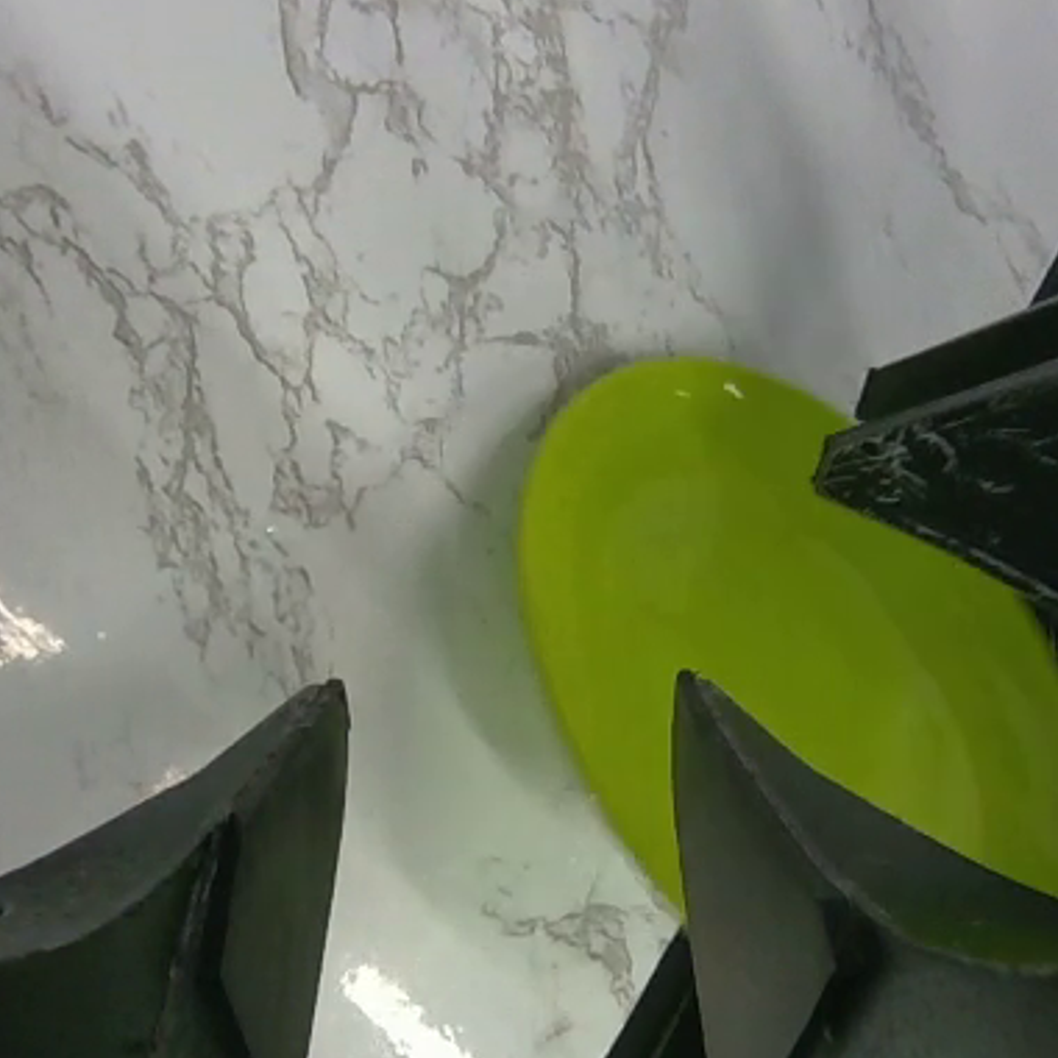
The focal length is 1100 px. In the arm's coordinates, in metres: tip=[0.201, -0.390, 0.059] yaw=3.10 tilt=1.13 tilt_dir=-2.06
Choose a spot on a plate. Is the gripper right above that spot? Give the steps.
Plate: at (808, 652)
Going straight down, the gripper lands at: (317, 698)
Gap right in the picture: about 0.121 m
Gap up in the picture: about 0.007 m
Picture right, in the arm's axes = (cos(yaw), sin(yaw)) = (cos(3.10), sin(3.10)) = (-0.999, 0.042)
Picture up, in the arm's axes = (-sin(yaw), cos(yaw)) = (-0.042, -0.999)
Move = gap right * picture right + gap up * picture up = 0.121 * (-0.999, 0.042) + 0.007 * (-0.042, -0.999) = (-0.121, -0.002) m
New position = tip + move = (0.201, -0.390) + (-0.121, -0.002) = (0.080, -0.392) m
Length of the move = sqrt((-0.121)^2 + (-0.002)^2) = 0.121 m
Lined up (within 0.02 m)? 0.121 >= 0.02, so no
